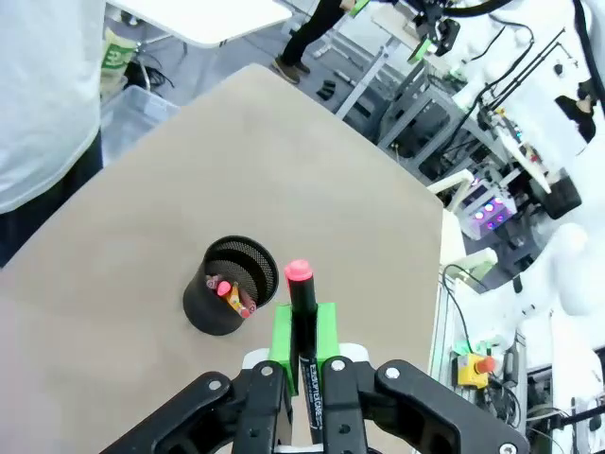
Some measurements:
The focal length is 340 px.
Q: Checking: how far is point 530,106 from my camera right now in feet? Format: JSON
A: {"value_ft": 6.8}
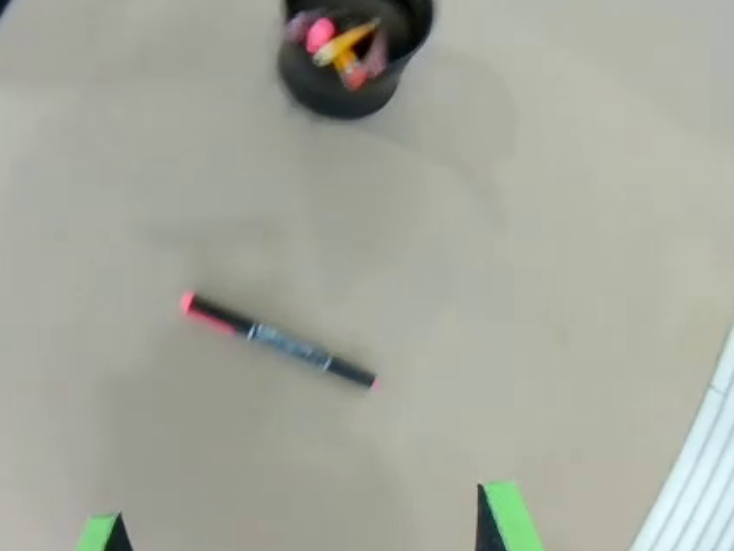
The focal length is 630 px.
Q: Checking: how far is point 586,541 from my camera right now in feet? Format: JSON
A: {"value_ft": 1.4}
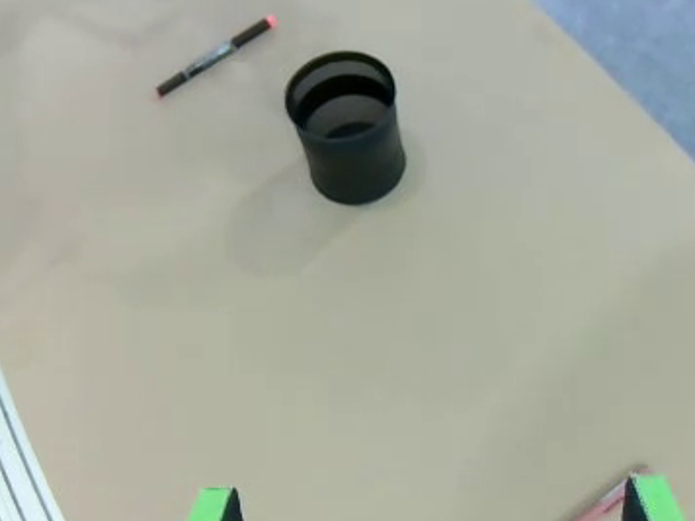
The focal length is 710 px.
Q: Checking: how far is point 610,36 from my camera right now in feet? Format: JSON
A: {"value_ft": 5.9}
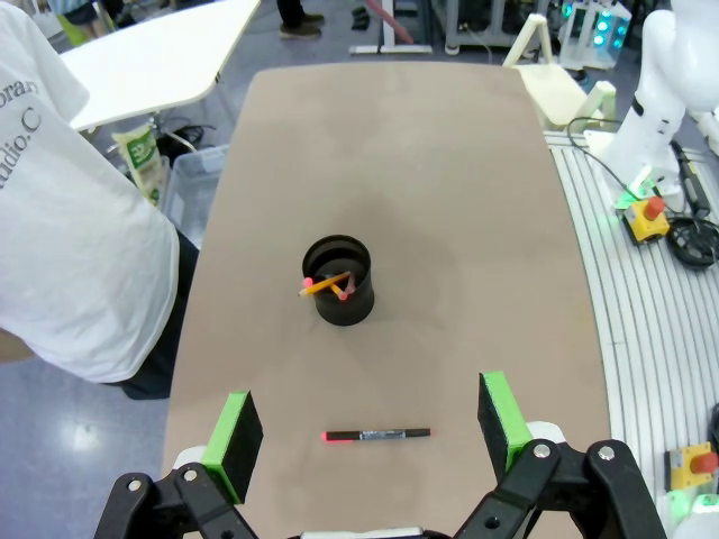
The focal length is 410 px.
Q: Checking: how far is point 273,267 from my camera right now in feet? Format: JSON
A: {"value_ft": 2.0}
